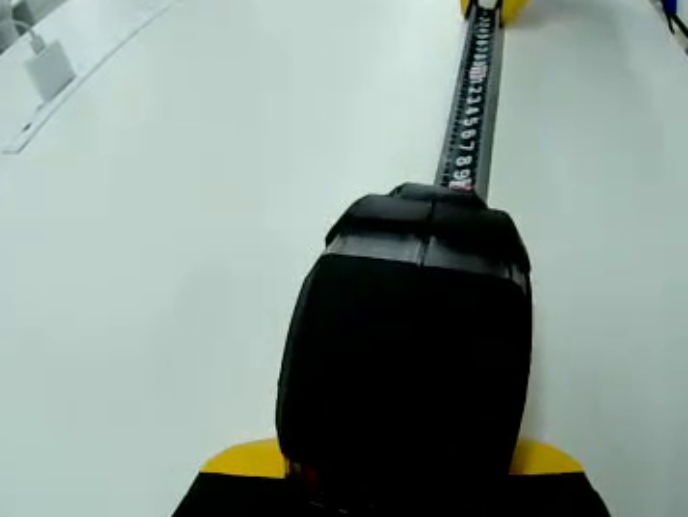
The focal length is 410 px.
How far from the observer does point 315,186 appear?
0.192m

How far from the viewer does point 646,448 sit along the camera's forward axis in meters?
0.104

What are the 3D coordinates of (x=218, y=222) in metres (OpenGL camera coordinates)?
(-0.060, 0.017, -0.188)

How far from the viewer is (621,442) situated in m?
0.108

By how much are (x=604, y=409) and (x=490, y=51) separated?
0.221m

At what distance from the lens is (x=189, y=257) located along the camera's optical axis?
0.591 feet

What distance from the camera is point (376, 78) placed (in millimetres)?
238

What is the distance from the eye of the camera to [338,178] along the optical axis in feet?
0.633

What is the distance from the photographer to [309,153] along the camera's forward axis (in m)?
0.206

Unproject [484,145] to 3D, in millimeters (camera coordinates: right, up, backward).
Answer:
(68, 56, -186)

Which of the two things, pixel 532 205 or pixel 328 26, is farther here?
pixel 328 26

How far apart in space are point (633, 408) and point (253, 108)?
0.251 metres

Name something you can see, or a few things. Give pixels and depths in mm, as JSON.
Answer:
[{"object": "blade", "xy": [469, 112], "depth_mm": 196}, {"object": "case", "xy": [405, 342], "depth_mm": 58}]

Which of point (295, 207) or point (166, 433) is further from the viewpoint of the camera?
point (295, 207)

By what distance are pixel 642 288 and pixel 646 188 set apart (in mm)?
65

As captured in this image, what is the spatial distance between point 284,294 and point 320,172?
0.067m

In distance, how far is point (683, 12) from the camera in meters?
1.651
